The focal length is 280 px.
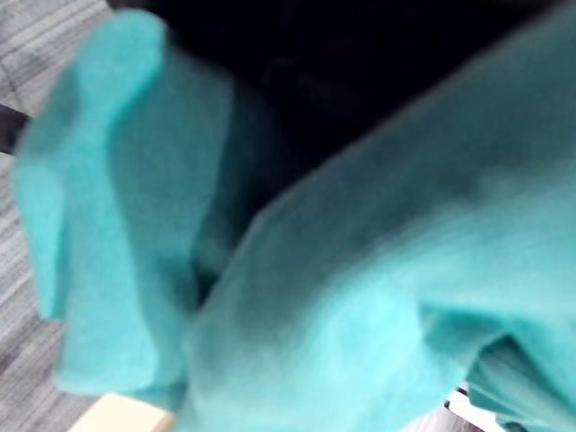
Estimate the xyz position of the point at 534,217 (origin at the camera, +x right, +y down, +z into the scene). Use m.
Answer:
(0.028, 0.000, 0.031)

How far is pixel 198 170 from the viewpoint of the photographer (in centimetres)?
5.2

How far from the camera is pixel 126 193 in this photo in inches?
2.02

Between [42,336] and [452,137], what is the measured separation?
2.450 ft

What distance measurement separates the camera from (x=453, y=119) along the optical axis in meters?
0.036

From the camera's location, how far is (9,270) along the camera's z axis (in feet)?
1.690

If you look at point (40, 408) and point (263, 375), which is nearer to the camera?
point (263, 375)

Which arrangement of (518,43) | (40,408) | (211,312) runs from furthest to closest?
(40,408), (211,312), (518,43)

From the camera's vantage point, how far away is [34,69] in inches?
19.60

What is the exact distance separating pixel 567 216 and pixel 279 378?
45 millimetres

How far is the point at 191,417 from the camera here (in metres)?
0.063

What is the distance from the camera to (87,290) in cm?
5.7

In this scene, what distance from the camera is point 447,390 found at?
5.2cm

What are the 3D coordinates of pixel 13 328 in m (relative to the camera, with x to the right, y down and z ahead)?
(-0.487, 0.200, 0.527)

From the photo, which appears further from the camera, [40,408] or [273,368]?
[40,408]

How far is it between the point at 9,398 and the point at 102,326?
2.424ft

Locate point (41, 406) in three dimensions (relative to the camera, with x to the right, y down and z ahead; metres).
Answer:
(-0.479, 0.371, 0.569)

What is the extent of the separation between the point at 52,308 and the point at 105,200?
36mm

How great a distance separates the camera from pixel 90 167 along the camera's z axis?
0.164 ft

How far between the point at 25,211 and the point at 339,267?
60 mm

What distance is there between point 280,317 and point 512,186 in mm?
35

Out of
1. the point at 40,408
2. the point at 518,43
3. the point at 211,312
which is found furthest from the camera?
the point at 40,408

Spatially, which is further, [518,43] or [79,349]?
[79,349]
